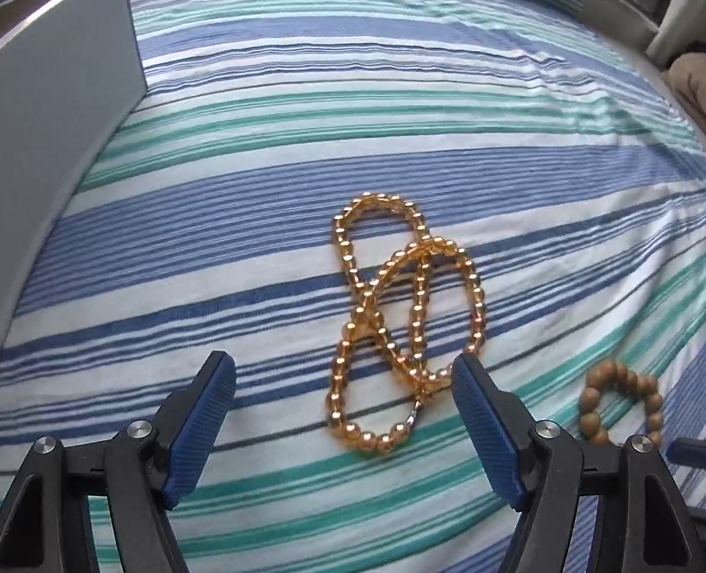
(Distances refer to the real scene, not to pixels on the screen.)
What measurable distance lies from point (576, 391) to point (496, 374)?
0.049m

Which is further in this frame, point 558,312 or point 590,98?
point 590,98

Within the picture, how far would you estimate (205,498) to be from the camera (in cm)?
10.6

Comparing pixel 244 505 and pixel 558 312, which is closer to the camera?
pixel 244 505

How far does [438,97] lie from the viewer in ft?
0.746

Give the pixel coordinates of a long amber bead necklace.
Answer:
[402,321]

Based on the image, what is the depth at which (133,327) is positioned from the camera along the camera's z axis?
0.420ft

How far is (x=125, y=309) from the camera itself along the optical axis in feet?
0.427

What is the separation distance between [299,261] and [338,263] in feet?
0.056

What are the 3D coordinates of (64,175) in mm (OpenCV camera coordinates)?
(-153, -56, 136)

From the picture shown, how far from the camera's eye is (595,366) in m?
0.148

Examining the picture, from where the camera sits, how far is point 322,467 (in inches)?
4.69

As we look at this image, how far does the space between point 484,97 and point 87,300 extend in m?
0.297

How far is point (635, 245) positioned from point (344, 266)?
0.218 metres

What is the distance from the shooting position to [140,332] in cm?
12.8

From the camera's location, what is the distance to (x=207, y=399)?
3.56 inches

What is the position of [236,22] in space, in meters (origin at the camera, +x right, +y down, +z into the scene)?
(-0.105, -0.238, 0.244)

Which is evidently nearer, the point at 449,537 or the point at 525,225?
the point at 449,537

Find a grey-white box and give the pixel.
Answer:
(16, 160)
